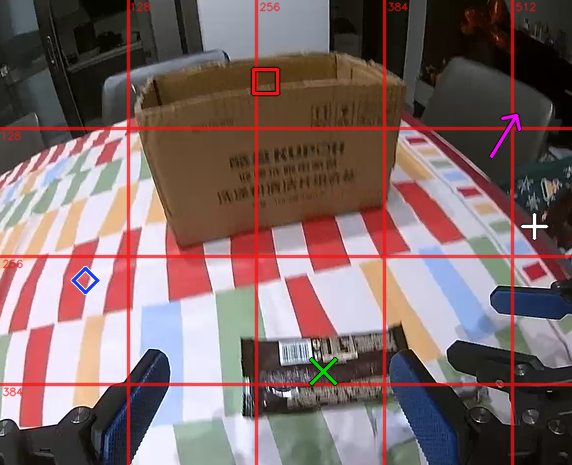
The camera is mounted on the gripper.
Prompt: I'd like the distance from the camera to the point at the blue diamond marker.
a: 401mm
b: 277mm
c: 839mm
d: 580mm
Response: b

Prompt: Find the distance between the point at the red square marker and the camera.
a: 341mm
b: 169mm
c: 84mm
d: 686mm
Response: a

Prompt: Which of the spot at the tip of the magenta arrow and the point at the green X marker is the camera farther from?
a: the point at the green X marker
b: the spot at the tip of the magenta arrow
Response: b

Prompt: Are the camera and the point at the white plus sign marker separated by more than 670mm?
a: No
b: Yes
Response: a

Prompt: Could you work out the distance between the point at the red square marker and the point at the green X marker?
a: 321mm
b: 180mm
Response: a

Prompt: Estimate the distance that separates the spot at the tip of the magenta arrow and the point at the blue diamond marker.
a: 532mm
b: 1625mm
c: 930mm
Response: c

